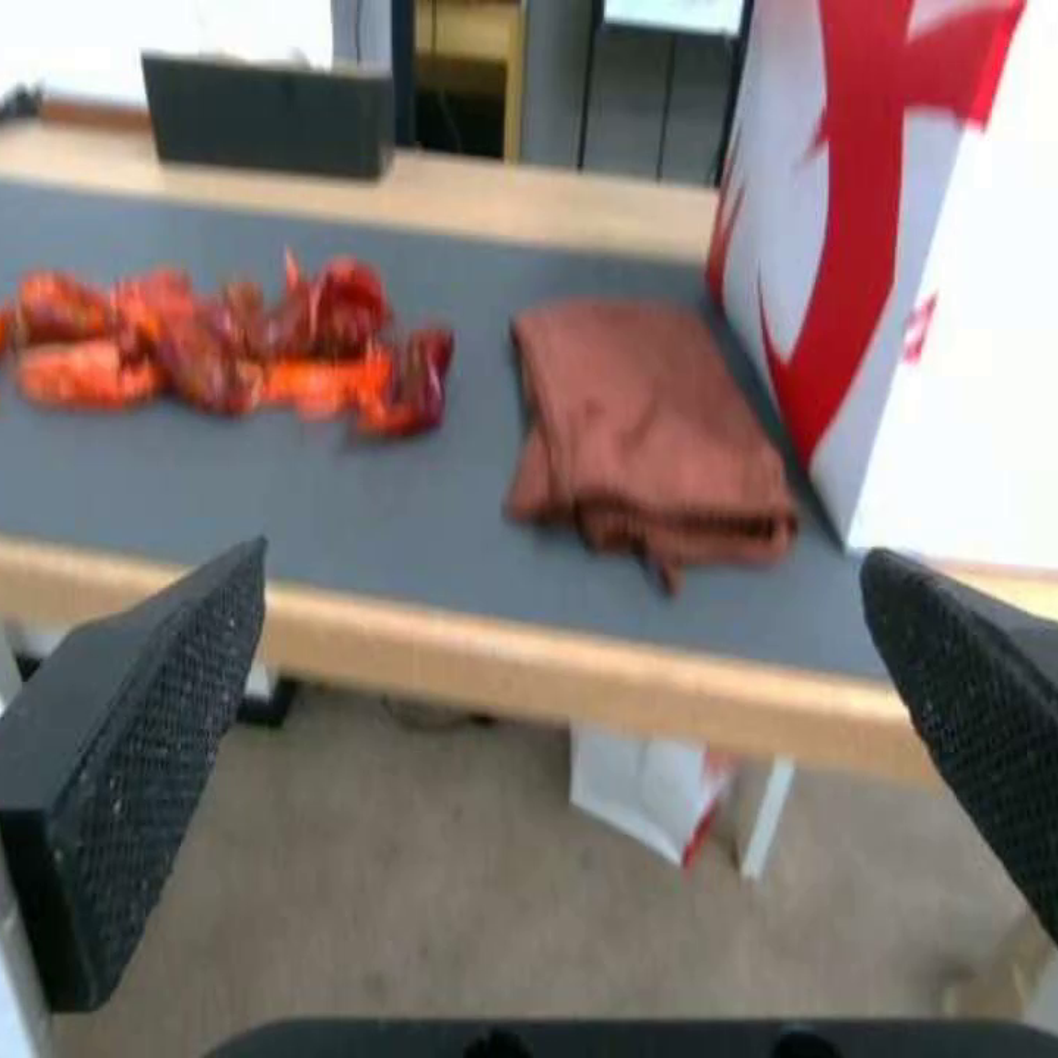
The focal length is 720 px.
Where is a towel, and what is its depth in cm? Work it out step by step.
Position in the image: (647, 426)
Edges: (525, 442), (780, 451)
Size in the image = sqrt((780 - 525)^2 + (451 - 442)^2) = 255 px
True size: about 11.2 cm
Distance from the camera = focal length * true size / size in the image = 720 * 11.2 / 255 = 31.6 cm
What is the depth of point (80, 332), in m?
0.38
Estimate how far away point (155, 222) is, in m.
0.57
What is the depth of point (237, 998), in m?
0.94
